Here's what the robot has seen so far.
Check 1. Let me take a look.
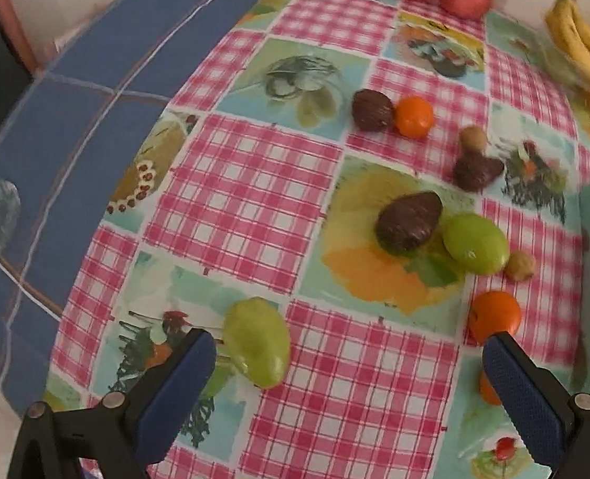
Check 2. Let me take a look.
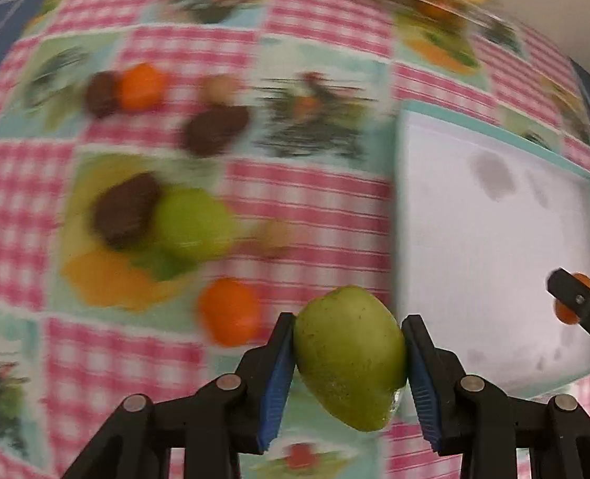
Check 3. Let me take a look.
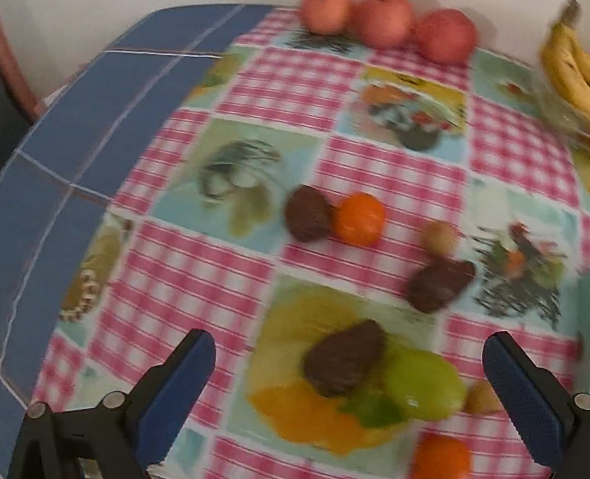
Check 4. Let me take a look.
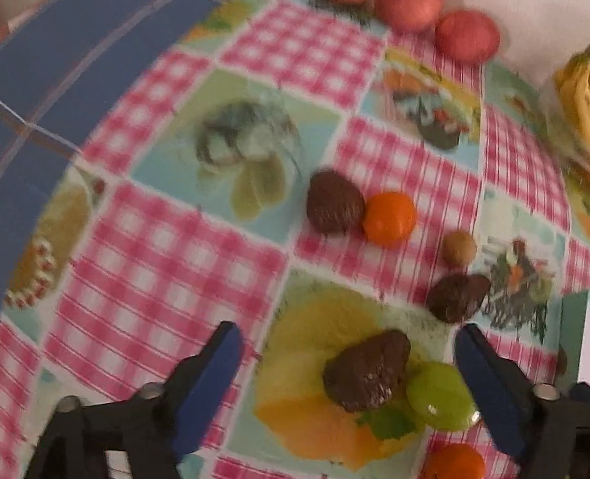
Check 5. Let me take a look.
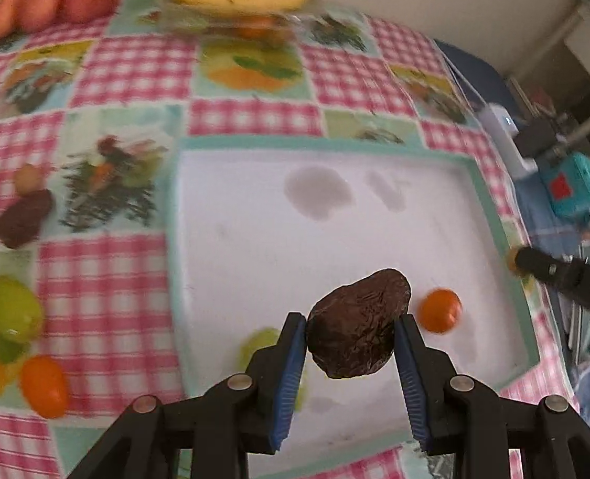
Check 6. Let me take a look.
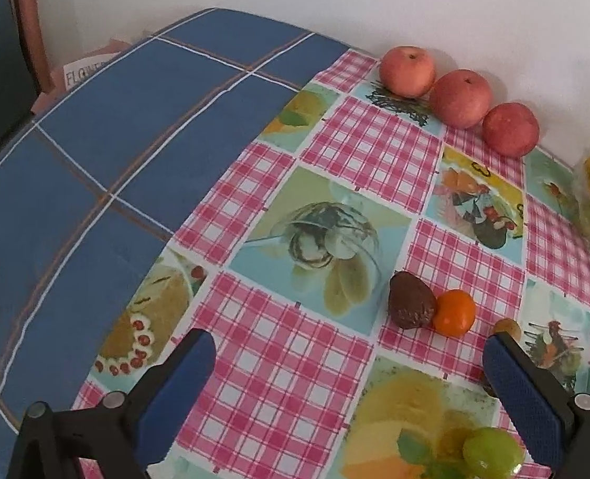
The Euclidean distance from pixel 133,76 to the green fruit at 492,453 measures 51.5 cm.
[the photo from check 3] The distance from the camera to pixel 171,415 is 7.6 cm.
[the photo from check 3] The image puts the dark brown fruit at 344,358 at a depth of 16.5 cm.
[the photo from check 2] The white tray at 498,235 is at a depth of 23.5 cm.
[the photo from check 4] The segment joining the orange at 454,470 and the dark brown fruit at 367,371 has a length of 8.3 cm.
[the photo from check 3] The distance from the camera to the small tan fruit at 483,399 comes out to 15.1 cm.
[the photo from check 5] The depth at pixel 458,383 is 6.5 cm.
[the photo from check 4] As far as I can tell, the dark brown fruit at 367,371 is 14.6 cm from the camera.
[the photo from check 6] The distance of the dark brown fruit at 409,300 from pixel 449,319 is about 3.4 cm.
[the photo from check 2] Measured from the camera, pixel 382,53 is 25.1 cm away.
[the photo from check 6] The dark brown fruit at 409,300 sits 20.4 cm from the camera.
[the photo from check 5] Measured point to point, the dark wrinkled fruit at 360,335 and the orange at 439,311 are 14.3 cm apart.
